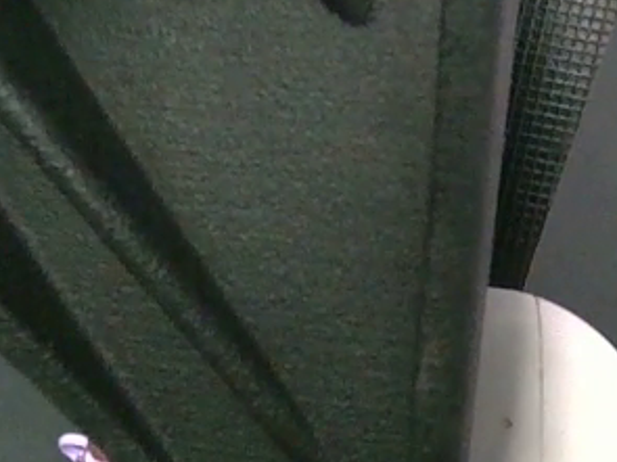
Between point (498, 408) and point (166, 105), the more distant from the lens is point (498, 408).
The depth at point (116, 74) is 5.5 centimeters.
The depth at point (180, 103) is 5.4 centimeters.
The depth at point (17, 402) is 36.8 centimeters.
From the lens, point (210, 201) is about 5.5 centimeters away.
The straight-line distance between point (500, 400) and point (498, 408) is 0.1 centimeters.
